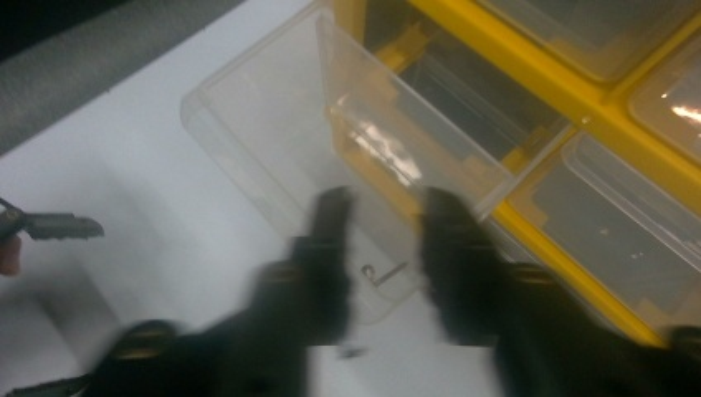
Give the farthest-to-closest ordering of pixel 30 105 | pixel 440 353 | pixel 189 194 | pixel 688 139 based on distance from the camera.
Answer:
pixel 30 105
pixel 189 194
pixel 440 353
pixel 688 139

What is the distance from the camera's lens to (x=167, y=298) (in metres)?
0.306

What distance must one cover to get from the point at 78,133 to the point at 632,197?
0.445m

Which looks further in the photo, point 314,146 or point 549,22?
point 314,146

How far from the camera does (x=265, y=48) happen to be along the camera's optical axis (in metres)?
0.155

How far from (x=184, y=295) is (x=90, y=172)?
0.158 m

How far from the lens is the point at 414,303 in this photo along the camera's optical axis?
307 mm

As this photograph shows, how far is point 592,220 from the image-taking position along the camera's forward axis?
17.1cm

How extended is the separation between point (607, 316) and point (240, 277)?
266 millimetres

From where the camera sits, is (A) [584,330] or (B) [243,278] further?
(B) [243,278]

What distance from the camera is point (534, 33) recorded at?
0.132m

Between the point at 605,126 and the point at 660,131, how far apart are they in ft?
0.049

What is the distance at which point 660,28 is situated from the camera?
10.4 centimetres

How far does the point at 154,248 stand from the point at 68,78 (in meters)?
0.981

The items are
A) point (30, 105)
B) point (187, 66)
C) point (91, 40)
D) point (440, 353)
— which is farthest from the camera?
point (91, 40)

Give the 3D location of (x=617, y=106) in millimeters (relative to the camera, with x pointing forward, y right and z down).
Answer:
(123, 92, -31)

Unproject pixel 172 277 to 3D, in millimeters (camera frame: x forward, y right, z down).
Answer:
(312, -154, 69)

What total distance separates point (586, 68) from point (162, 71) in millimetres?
398

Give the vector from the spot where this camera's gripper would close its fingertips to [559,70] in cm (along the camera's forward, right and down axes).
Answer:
(1.8, 6.8, -5.3)

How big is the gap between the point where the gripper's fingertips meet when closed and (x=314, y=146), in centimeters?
25.6

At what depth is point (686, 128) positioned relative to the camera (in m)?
0.112

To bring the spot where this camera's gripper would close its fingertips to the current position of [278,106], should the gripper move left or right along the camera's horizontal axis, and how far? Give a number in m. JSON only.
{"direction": "left", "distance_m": 0.048}

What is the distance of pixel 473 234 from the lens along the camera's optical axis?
9.1 cm

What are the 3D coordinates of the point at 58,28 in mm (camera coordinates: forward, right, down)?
(1046, -853, -495)

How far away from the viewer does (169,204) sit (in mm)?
335

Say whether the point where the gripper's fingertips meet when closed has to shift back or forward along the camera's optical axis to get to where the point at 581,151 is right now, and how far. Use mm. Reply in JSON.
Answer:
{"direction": "forward", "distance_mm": 26}
